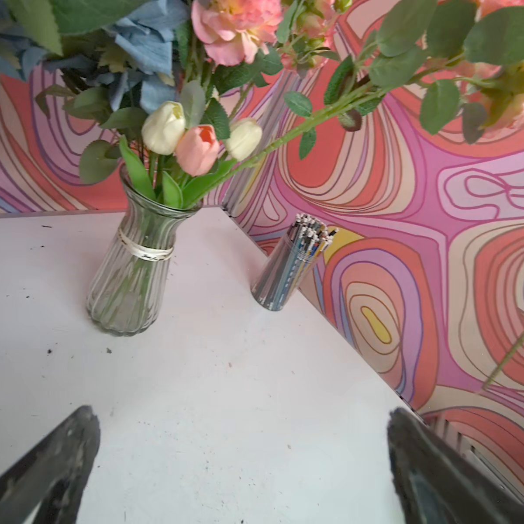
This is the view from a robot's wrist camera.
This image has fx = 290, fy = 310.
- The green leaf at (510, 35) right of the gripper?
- yes
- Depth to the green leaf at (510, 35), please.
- Around 19.1 centimeters.
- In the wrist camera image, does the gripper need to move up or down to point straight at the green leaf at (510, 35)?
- Up, toward the green leaf at (510, 35).
